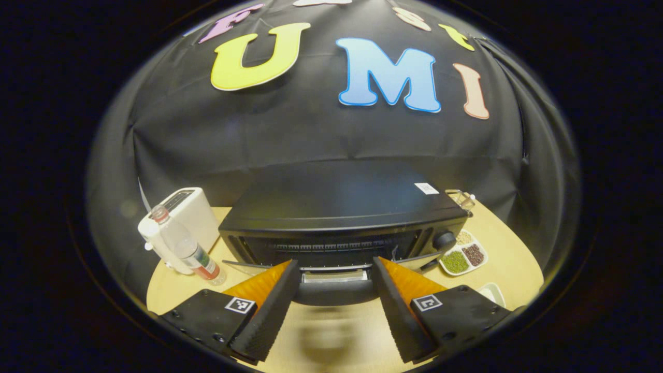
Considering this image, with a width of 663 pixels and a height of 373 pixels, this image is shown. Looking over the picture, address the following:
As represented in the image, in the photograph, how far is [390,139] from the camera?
0.466 m

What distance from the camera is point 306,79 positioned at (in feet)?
1.206

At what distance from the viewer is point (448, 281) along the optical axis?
24.4 cm

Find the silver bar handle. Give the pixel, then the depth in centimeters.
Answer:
(334, 276), 14.0 centimeters

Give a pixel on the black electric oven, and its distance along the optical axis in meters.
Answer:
[345, 207], 0.213 meters

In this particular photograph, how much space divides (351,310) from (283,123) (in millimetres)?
535

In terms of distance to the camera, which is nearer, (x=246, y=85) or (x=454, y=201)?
(x=454, y=201)

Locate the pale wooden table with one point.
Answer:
(332, 336)

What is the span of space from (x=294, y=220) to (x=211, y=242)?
1.198ft

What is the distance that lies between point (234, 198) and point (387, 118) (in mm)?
603

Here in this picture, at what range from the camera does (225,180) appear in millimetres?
489

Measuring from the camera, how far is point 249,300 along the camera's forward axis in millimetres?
65

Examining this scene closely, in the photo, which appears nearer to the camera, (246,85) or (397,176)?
(397,176)

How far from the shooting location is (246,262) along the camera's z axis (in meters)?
0.214

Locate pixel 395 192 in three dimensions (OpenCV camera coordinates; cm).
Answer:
(10.0, 0.5, 24.4)

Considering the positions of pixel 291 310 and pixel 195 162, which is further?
pixel 195 162

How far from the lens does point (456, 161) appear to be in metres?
0.505

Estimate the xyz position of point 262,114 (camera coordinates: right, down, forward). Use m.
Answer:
(-0.197, -0.249, 0.402)

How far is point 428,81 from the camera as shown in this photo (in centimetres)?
37.0

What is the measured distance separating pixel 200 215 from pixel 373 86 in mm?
635
